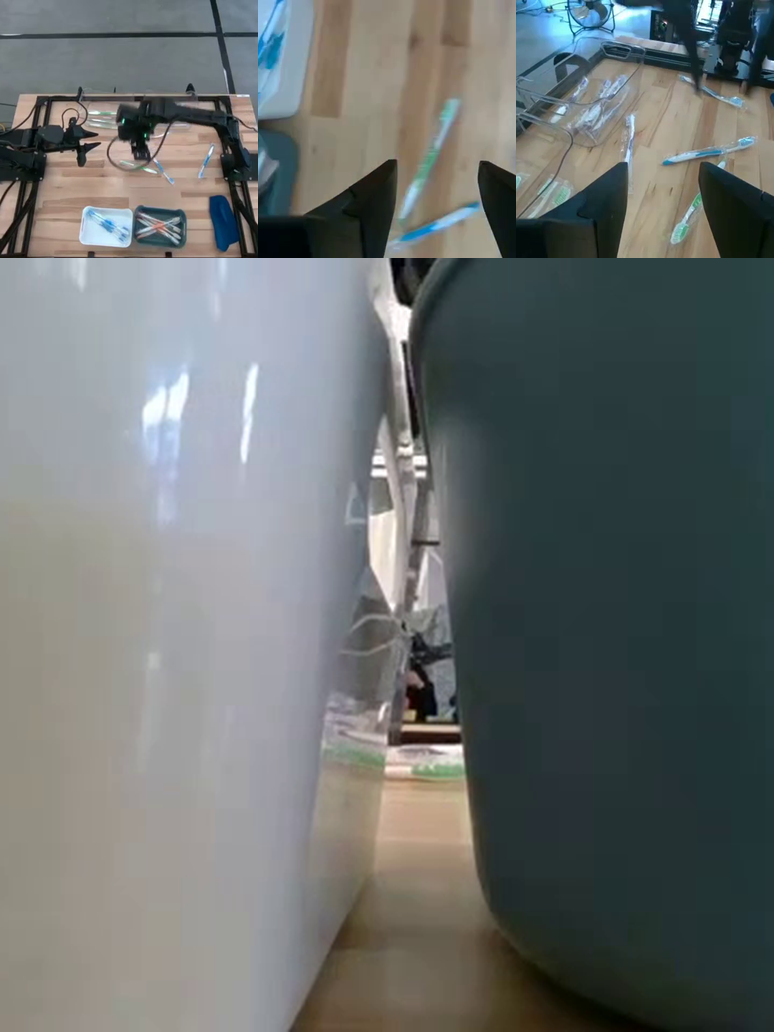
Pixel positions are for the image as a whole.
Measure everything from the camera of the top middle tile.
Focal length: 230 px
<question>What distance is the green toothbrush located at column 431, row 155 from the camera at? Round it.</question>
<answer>31 centimeters.</answer>
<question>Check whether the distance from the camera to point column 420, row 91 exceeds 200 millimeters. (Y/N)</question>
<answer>Y.</answer>
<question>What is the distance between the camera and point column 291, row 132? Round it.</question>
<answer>36 centimeters.</answer>
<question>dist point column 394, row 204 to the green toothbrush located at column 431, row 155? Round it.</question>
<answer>21 centimeters.</answer>
